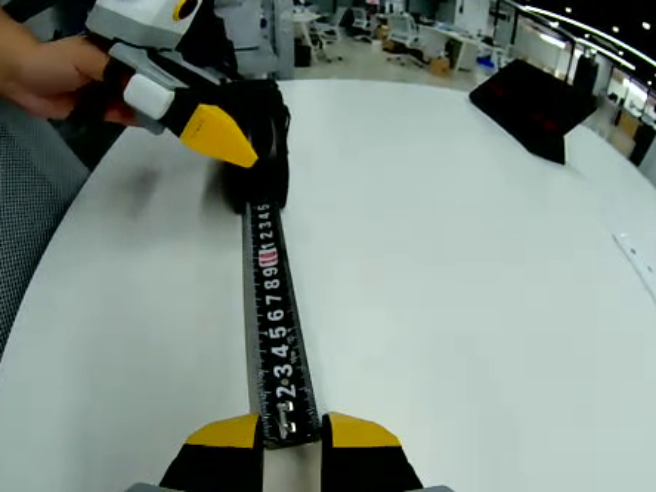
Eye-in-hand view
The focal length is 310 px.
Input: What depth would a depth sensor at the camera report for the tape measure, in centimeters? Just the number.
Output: 15.0
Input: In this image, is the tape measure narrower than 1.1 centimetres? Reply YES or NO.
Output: NO
